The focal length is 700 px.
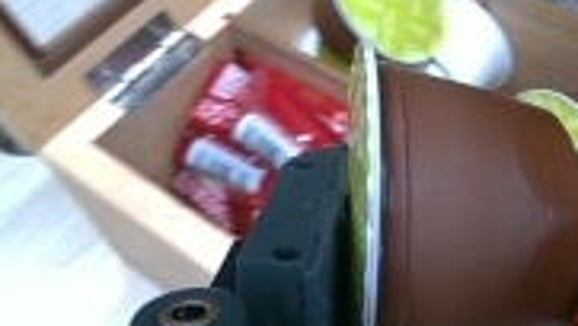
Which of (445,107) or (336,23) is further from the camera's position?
(336,23)

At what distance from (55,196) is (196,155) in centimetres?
9.6

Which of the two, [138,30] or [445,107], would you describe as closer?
[445,107]

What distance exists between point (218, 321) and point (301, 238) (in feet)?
0.047

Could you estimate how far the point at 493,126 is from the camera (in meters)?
0.093

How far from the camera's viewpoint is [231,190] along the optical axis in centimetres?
25.7

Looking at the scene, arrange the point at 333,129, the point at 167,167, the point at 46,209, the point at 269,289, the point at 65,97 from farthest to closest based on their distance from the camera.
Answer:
1. the point at 46,209
2. the point at 167,167
3. the point at 65,97
4. the point at 333,129
5. the point at 269,289

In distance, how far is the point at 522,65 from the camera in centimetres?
27.6

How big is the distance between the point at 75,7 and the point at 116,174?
66mm

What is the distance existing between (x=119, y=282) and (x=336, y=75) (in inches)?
5.05

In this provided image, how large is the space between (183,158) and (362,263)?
0.199 meters

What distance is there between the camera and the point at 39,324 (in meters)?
0.293

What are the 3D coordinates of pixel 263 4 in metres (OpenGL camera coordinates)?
(-0.009, 0.061, -0.274)

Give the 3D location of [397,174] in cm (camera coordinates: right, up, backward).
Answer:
(1.4, -0.1, -8.5)

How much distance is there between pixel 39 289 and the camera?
0.302 metres

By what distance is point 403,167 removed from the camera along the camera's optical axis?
0.279ft

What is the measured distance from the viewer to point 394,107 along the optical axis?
3.55 inches

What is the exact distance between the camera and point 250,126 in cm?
23.1

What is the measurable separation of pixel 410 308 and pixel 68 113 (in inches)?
7.54

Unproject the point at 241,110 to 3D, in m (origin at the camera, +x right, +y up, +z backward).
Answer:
(-0.015, 0.018, -0.242)

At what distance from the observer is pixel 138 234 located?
0.236 metres

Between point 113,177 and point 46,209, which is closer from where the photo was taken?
point 113,177

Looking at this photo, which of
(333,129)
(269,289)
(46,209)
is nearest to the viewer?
(269,289)
